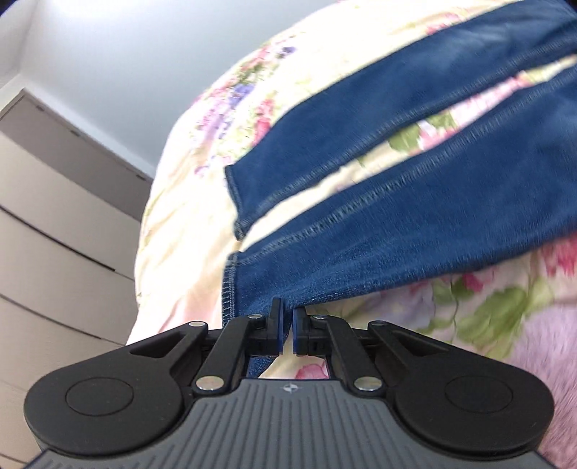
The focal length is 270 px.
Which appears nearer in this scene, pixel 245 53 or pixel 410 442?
pixel 410 442

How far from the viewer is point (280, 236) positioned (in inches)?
11.27

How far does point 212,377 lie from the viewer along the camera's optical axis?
6.2 cm

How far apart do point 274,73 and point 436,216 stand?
1.728 feet

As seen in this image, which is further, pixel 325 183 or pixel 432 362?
pixel 325 183

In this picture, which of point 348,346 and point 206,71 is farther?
point 206,71

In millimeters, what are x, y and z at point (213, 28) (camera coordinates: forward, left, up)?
(1429, 548, 1518)

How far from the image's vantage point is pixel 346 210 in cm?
25.8

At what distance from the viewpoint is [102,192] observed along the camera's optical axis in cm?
192.5

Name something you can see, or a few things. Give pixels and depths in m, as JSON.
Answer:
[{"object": "dark blue denim pants", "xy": [414, 231], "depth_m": 0.211}, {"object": "floral quilted bedspread", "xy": [173, 224], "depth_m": 0.461}]

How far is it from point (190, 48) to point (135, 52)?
481 millimetres

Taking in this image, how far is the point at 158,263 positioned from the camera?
418mm

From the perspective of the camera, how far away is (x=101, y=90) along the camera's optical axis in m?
1.69

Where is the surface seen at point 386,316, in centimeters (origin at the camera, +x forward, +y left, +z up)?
(19.5, -7.6, -5.9)

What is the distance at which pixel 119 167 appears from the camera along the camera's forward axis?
217.4 cm

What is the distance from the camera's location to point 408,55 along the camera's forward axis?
31.5cm

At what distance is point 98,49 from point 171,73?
0.76 metres

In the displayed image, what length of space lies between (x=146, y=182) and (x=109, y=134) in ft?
2.19
